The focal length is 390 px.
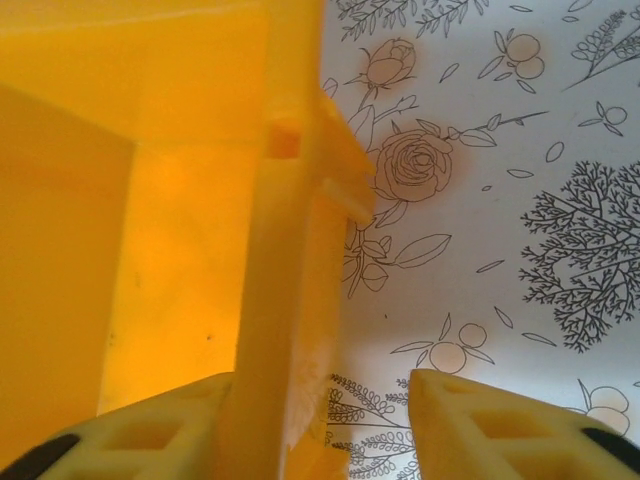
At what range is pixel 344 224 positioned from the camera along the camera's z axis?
137 millimetres

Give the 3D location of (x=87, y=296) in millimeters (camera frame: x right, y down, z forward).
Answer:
(-96, 23, 157)

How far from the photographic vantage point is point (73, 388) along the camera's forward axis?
155 mm

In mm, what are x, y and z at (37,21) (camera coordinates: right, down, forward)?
(-64, -49, 87)

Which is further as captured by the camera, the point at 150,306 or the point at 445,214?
the point at 150,306

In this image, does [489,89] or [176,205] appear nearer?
[489,89]

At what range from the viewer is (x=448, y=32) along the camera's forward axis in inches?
5.46

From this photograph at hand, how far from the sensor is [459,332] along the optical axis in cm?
12.9

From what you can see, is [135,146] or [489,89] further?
[135,146]

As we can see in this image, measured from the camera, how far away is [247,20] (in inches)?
3.15

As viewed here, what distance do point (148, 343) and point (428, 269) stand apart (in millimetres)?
116

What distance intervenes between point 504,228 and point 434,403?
0.074 metres

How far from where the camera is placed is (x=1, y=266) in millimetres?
131

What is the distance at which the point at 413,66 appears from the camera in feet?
0.464

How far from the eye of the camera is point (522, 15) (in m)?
0.132

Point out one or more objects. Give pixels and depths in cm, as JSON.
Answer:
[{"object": "orange bin", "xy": [151, 200], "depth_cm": 16.6}]

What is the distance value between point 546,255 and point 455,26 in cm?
8.6

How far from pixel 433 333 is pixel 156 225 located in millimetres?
118
